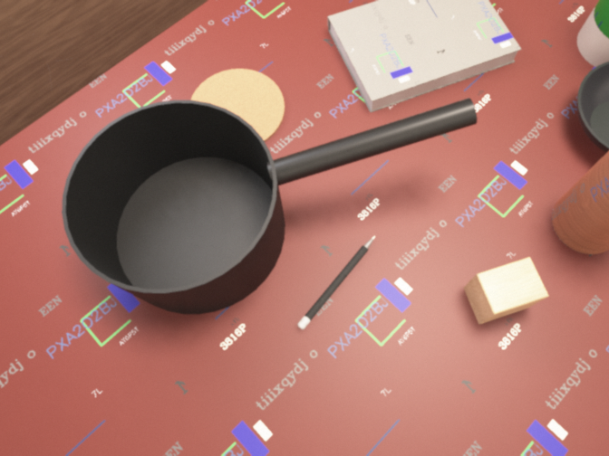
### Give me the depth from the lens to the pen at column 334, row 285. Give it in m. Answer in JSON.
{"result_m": 0.458}

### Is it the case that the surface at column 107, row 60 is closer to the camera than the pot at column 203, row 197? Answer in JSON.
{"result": false}

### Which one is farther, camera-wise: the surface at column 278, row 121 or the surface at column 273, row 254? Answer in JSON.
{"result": "surface at column 278, row 121"}

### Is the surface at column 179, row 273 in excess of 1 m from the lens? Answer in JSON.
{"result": false}

